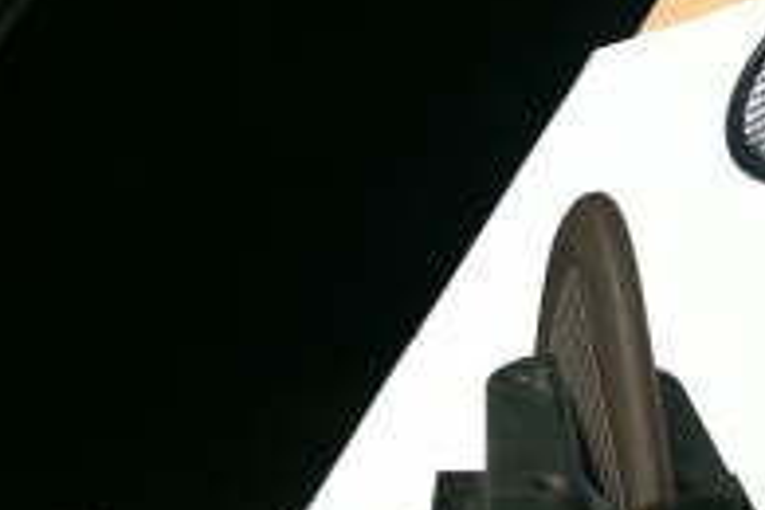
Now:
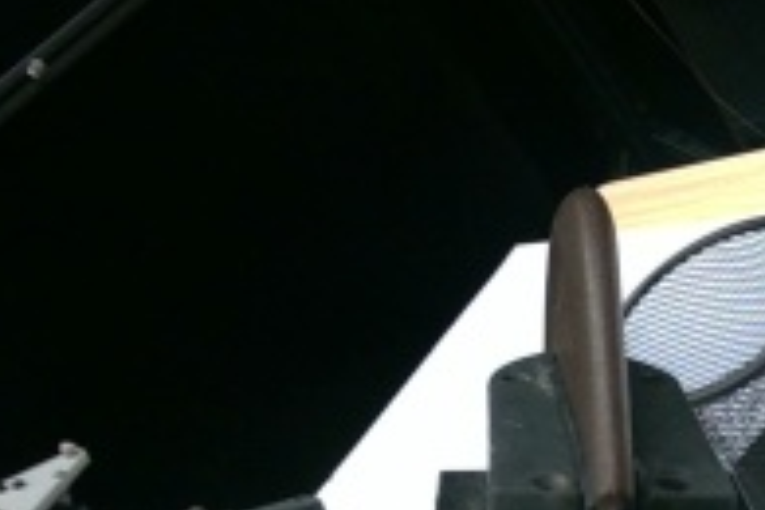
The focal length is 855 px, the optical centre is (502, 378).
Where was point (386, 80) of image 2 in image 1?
out of view
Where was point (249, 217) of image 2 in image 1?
[302, 75]
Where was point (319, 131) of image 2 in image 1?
out of view
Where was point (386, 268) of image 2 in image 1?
[453, 114]
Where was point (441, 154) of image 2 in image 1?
out of view
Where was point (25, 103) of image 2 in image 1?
out of view
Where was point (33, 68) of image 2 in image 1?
out of view
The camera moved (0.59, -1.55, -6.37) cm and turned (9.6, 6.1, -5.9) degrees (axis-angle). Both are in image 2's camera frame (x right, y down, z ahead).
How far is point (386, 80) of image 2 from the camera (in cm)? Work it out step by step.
Match in image 1: out of view, so can't triangulate
Estimated depth ≈ 143.7 cm
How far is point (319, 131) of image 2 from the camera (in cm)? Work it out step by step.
Match in image 1: out of view, so can't triangulate
Estimated depth ≈ 136.2 cm
